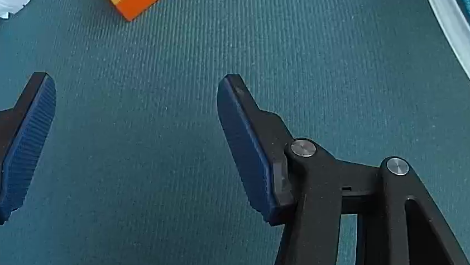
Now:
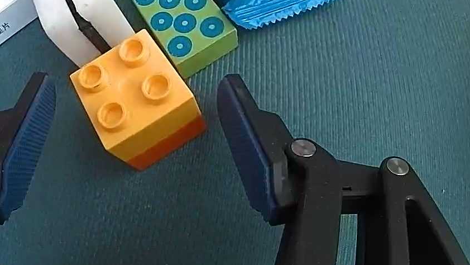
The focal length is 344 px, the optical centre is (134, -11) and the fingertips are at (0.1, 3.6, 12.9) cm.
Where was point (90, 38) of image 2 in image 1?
out of view
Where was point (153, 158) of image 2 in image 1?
[135, 9]
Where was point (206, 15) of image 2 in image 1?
out of view
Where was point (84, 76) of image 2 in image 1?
out of view
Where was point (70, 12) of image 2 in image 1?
out of view
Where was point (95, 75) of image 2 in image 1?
out of view
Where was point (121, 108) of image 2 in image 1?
out of view
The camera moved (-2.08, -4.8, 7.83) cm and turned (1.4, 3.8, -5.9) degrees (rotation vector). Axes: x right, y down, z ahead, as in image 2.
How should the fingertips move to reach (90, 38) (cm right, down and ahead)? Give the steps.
In image 1: out of view, so can't triangulate
Depth by eye ≈ 13.2 cm
Right of the camera = (x − centre x) × depth ÷ focal length = (90 − 134) × 13.2 ÷ 344 = -1.7 cm
Down from the camera = (y − centre y) × depth ÷ focal length = (38 − (-11)) × 13.2 ÷ 344 = 1.9 cm
From the fingertips = (right, down, depth) − fingertips = (-1.7, 1.9, 13.2) − (0.1, 3.6, 12.9) = (-1.8, -1.7, 0.3) cm
Would closing now pinch that exact spot? maybe
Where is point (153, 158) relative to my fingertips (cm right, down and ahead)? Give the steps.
In image 1: (135, 9)
Lens distortion: too large to triangulate
Depth by eye ≈ 11.7 cm
Right of the camera ≈ 0.7 cm
Down from the camera ≈ 6.3 cm
From the fingertips = (right, down, depth) − fingertips = (0.7, 6.3, 11.7) − (0.1, 3.6, 12.9) = (0.6, 2.7, -1.2) cm
Would closing now pinch that exact spot? no
